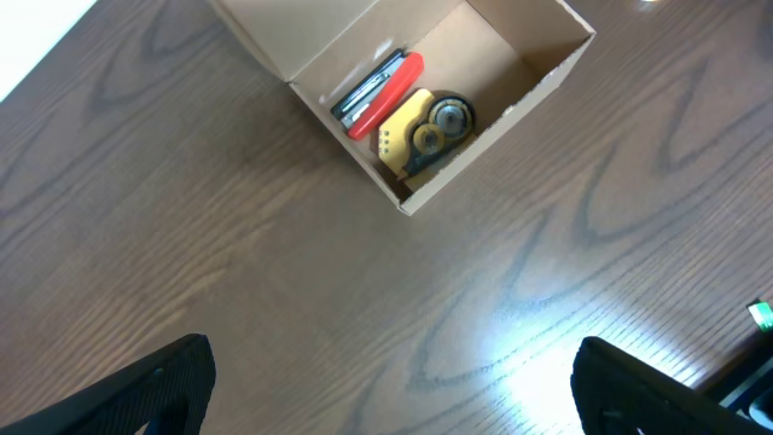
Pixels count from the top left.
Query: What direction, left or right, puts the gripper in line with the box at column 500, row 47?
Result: right
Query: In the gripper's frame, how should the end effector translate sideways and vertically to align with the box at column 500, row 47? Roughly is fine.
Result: Move the gripper 11cm to the right and 5cm up.
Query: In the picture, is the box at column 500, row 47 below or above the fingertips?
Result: The box at column 500, row 47 appears above the fingertips in the picture.
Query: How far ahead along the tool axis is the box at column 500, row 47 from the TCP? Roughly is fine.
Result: Roughly 35cm ahead of the tips.
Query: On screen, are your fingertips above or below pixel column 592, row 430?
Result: In the picture, the fingertips are above pixel column 592, row 430.
